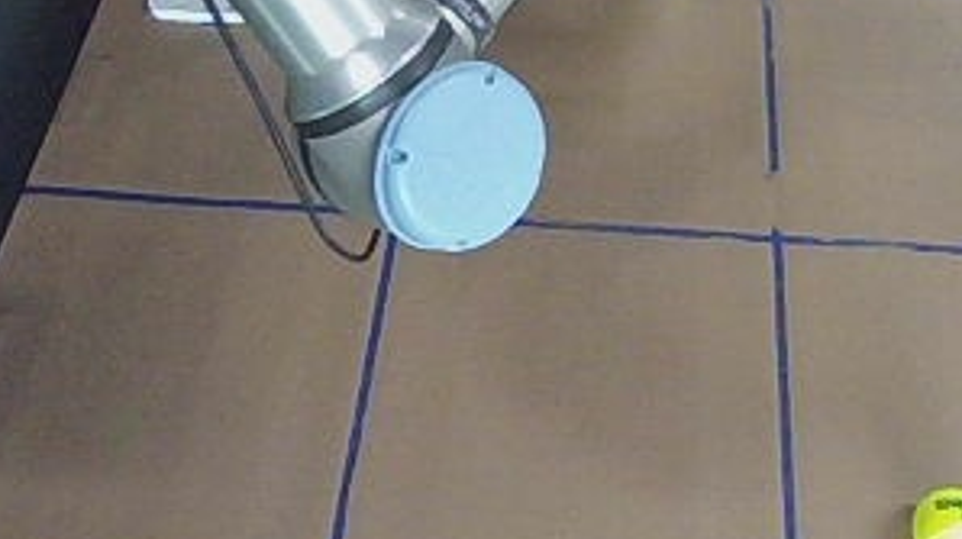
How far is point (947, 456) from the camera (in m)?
1.093
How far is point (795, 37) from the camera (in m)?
1.399
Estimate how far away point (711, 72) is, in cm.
137.1
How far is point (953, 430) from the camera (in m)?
1.112
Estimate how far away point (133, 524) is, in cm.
105.7
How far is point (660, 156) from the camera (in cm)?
130.1
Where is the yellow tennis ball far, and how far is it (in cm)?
(953, 527), 99.6 cm
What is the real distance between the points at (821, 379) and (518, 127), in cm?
53.2
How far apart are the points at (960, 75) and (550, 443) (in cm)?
66.1
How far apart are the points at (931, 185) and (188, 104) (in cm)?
82.3
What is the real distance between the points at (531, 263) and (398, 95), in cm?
54.1
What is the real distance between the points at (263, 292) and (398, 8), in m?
0.556
